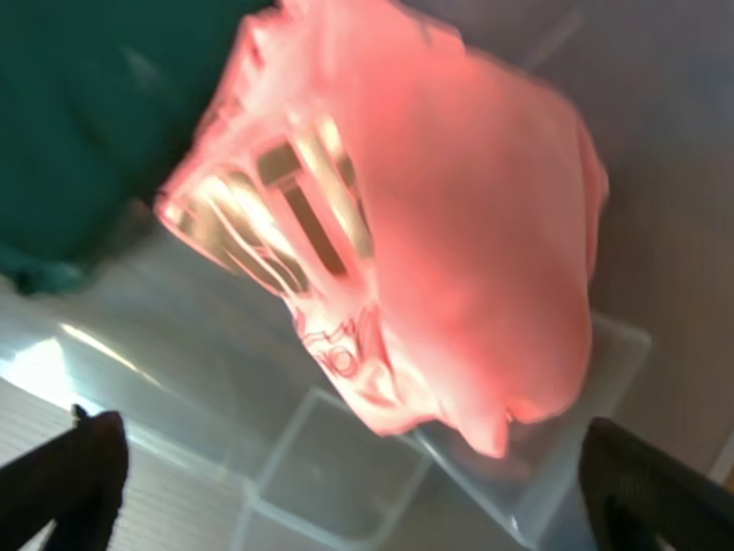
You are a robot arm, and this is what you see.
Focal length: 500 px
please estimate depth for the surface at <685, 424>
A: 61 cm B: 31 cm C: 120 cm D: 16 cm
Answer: B
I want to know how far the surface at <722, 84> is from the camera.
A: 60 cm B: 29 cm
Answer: B
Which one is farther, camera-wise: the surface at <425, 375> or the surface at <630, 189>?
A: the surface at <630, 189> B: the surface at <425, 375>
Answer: A
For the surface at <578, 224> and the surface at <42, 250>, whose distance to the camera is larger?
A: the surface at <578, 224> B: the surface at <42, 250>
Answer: A
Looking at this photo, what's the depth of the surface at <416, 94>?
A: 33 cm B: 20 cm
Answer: B
